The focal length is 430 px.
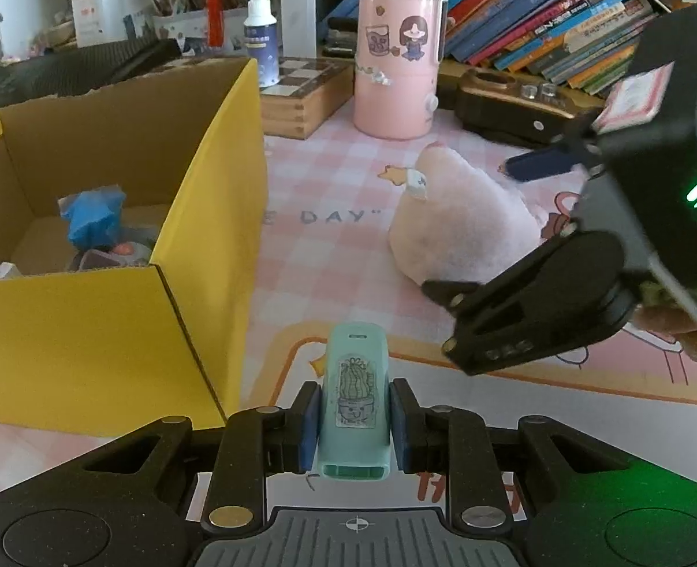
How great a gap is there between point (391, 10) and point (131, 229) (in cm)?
28.7

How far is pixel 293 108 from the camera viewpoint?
0.40 m

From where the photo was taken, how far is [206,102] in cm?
27.4

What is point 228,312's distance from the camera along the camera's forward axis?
0.20 m

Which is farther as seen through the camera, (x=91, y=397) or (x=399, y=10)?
(x=399, y=10)

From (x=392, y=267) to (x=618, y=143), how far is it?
19.6 cm

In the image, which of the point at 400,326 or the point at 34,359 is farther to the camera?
the point at 400,326

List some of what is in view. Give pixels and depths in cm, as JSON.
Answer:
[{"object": "pink plush toy", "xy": [458, 223], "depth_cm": 22.6}, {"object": "pink cylindrical container", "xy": [401, 61], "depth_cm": 36.2}, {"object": "yellow cardboard box", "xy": [86, 339], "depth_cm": 13.0}, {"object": "wooden chessboard box", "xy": [305, 96], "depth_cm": 39.7}, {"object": "spray bottle", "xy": [260, 38], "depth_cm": 37.1}]

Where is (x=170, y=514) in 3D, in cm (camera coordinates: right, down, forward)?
(-2.9, 3.7, 5.7)

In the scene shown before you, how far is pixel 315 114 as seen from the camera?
42.5 centimetres

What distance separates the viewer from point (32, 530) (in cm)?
4.6

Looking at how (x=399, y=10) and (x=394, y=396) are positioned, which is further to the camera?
(x=399, y=10)

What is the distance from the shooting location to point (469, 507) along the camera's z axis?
6.1 cm

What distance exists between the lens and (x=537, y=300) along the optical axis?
15.6 centimetres

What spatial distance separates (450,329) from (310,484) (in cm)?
12.0

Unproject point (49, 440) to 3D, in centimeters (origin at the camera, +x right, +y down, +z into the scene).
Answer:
(-16.5, 8.6, 18.4)

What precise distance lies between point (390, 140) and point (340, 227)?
155mm

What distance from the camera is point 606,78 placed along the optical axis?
46.1 cm
